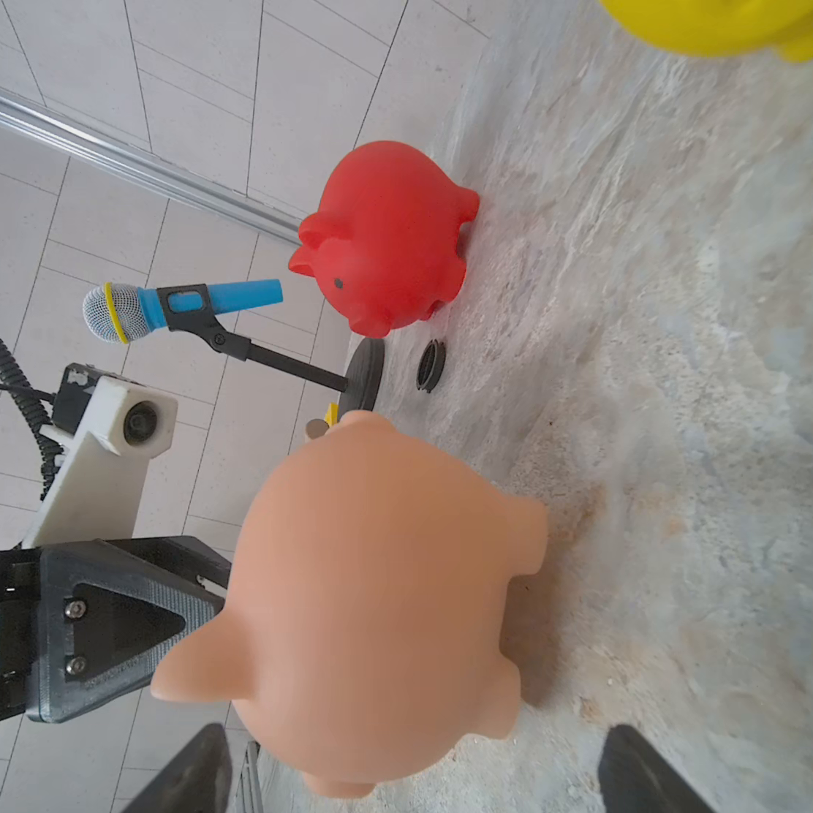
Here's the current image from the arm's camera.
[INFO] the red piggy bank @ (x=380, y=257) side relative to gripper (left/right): Left.
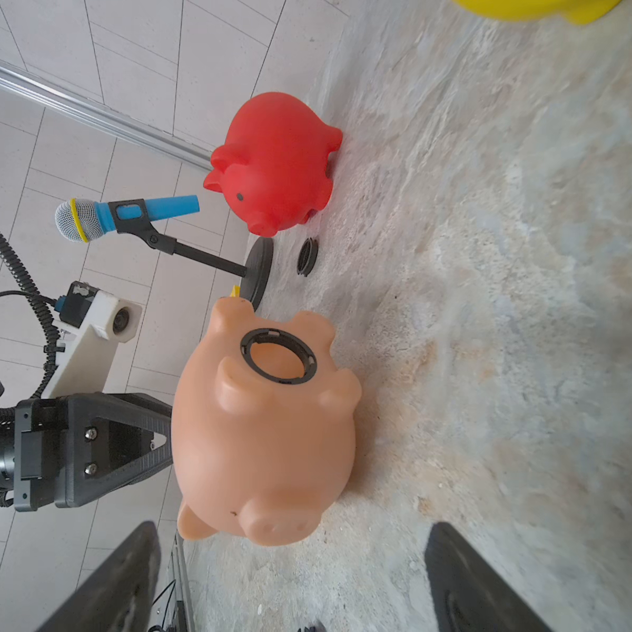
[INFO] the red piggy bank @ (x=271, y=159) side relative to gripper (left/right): Left.
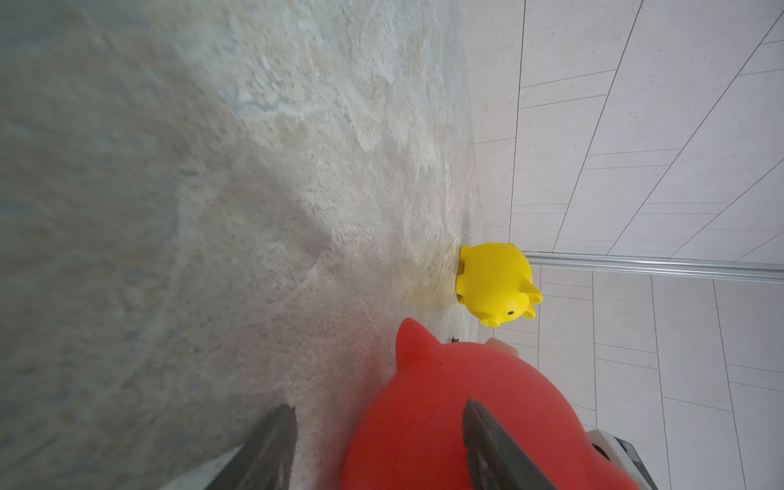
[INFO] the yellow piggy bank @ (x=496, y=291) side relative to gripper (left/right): Right.
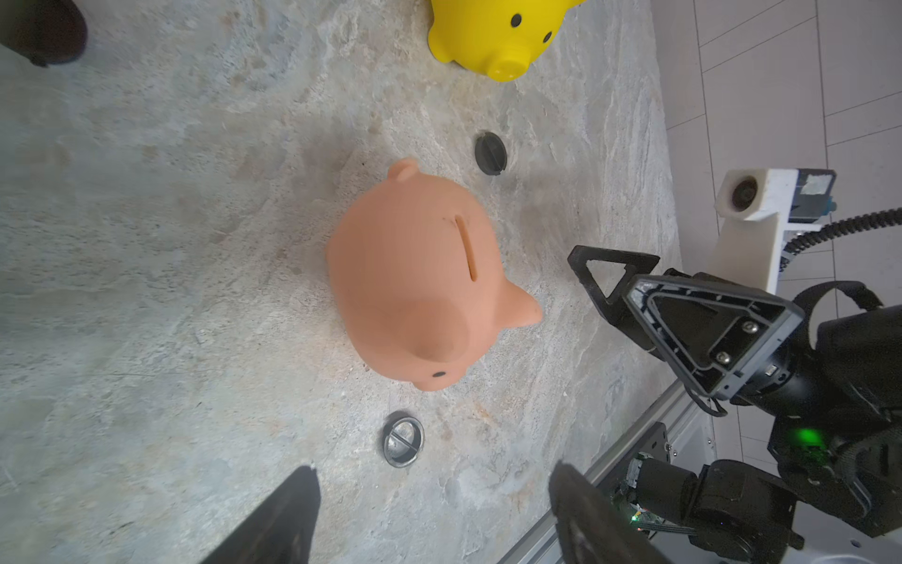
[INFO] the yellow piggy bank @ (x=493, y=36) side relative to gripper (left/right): Right.
